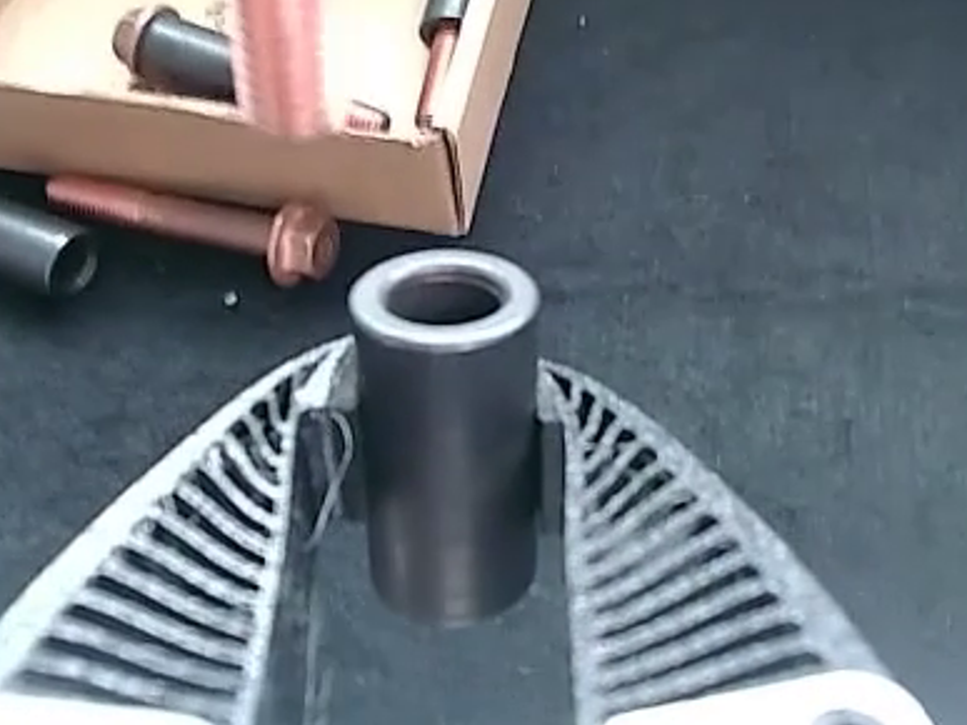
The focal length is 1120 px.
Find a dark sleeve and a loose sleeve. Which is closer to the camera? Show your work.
Dark sleeve: at (441, 431), depth ≈ 11.6 cm
Loose sleeve: at (16, 238), depth ≈ 26.0 cm
Compare the depths: 11.6 < 26.0
Closer to the camera: dark sleeve
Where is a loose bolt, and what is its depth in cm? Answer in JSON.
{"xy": [186, 218], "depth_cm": 26.6}
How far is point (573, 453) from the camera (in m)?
0.115
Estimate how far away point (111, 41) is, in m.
0.312
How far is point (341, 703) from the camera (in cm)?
21.3
